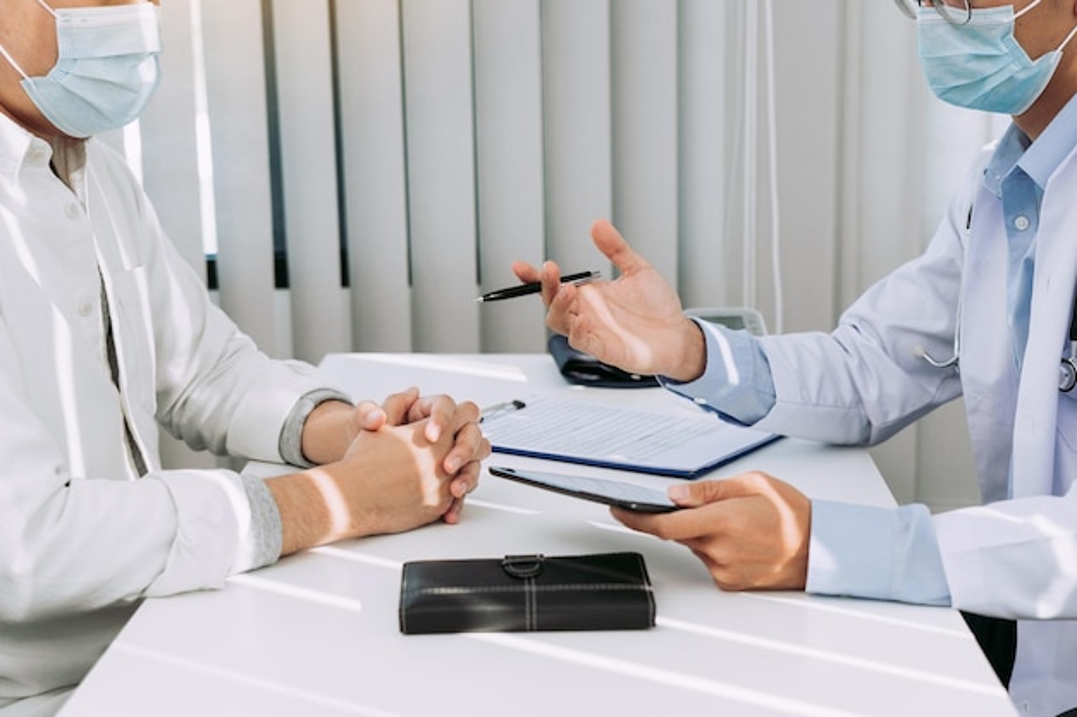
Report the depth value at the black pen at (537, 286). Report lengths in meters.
1.78 m.
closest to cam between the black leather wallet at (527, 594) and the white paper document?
The black leather wallet.
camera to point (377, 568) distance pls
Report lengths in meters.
1.46 m.
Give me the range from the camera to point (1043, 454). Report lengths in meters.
1.62 m.
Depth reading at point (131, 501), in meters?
1.44 m.
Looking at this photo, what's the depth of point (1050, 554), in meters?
1.45 m.
